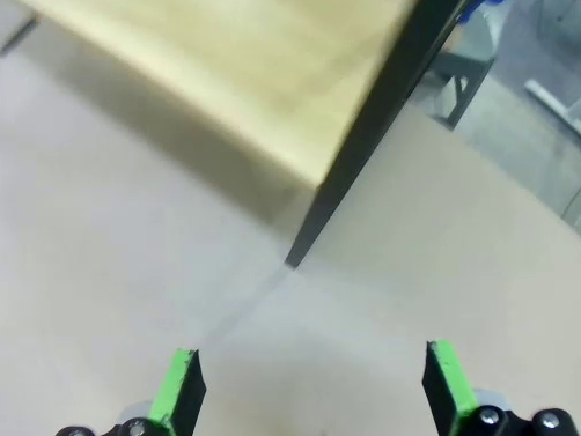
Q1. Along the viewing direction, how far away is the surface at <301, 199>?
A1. 36.6 cm

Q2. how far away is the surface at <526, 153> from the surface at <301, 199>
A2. 140.7 cm

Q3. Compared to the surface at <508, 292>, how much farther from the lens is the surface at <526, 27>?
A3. 127.4 cm

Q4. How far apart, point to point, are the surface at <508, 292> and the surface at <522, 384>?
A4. 9.3 cm

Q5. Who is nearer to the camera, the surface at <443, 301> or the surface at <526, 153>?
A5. the surface at <443, 301>

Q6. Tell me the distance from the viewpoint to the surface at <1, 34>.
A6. 39.1 cm

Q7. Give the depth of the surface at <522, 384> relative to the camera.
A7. 33.6 cm

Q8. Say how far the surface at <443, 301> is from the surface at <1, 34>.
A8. 58.3 cm

